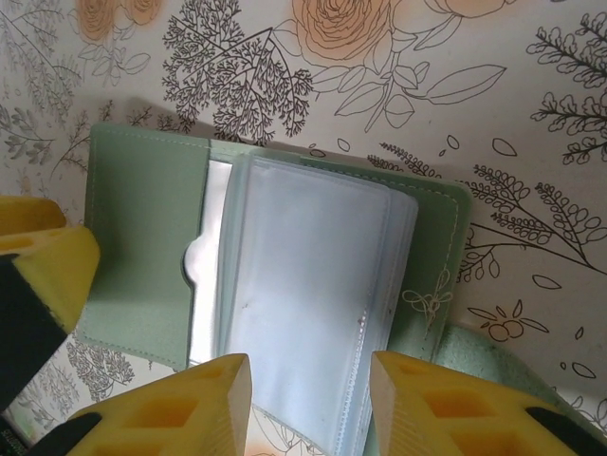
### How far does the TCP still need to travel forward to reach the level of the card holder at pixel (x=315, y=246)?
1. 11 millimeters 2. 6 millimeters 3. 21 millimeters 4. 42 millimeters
4. 42 millimeters

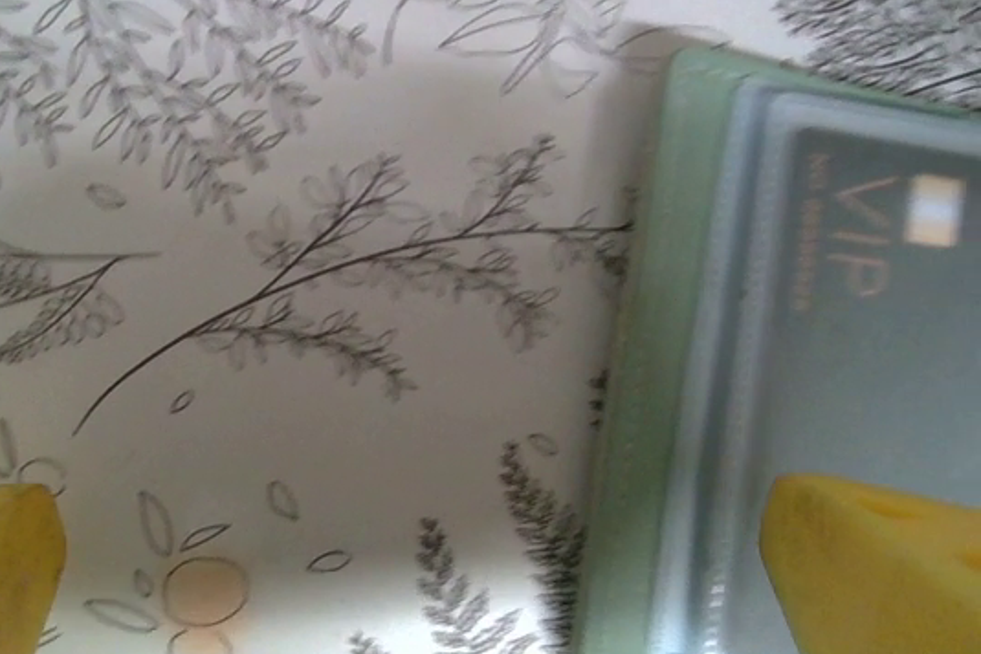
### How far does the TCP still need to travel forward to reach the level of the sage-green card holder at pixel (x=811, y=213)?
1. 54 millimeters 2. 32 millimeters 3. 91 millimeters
2. 32 millimeters

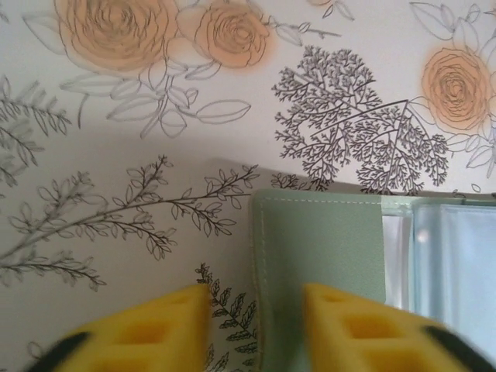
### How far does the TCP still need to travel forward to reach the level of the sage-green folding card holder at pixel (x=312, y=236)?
19 millimeters.

